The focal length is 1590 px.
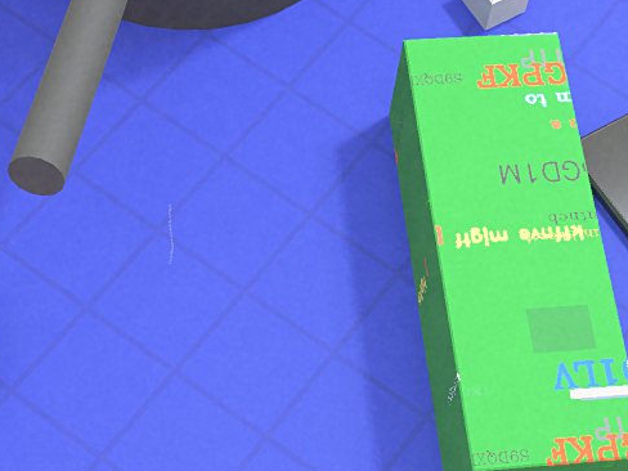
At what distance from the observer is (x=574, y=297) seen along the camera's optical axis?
665 millimetres

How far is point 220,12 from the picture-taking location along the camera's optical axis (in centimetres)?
78.4

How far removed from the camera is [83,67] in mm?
620

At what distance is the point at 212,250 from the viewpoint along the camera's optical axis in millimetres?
737

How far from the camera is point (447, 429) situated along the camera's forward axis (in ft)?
2.22

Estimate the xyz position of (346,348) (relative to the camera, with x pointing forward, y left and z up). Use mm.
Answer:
(718, -15, -51)

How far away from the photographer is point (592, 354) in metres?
0.65

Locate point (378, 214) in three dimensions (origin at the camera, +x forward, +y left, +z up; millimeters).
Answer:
(752, -31, 10)

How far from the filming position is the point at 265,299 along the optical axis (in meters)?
0.73

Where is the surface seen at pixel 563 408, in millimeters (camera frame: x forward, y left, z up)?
(641, -101, -70)

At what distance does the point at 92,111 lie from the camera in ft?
2.52

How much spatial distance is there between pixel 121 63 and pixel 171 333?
0.15 metres

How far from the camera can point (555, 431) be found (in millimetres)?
636
